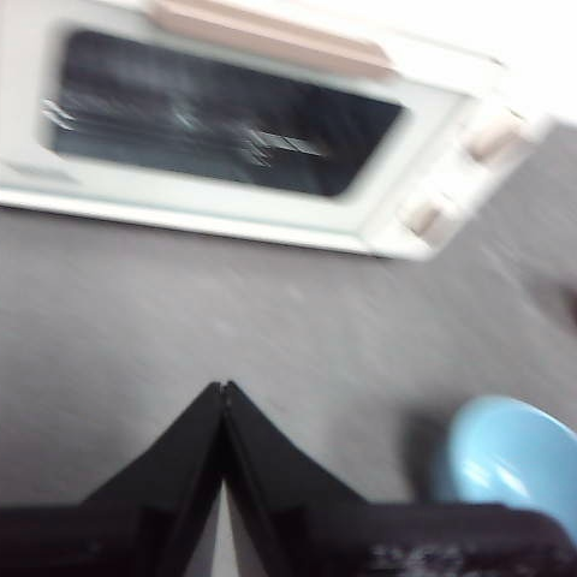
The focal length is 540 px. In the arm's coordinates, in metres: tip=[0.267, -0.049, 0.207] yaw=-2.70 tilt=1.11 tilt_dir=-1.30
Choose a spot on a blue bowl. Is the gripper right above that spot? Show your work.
Blue bowl: at (507, 453)
Going straight down, the gripper lands: below the image
Offset right in the image ≈ 0.262 m
Offset up in the image ≈ 0.104 m
Image right, in the arm's axes = (cos(yaw), sin(yaw)) = (cos(-2.70), sin(-2.70)) = (-0.904, -0.427)
Image up, in the arm's axes = (-sin(yaw), cos(yaw)) = (0.427, -0.904)
Move = offset right × image right + offset up × image up = 0.262 × (-0.904, -0.427) + 0.104 × (0.427, -0.904) = (-0.192, -0.206) m
Target = tip + move = (0.267, -0.049) + (-0.192, -0.206) = (0.075, -0.255) m
Distance to move = √((-0.192)² + (-0.206)²) = 0.282 m
Lined up (within 0.02 m)? 0.282 ≥ 0.02, so no
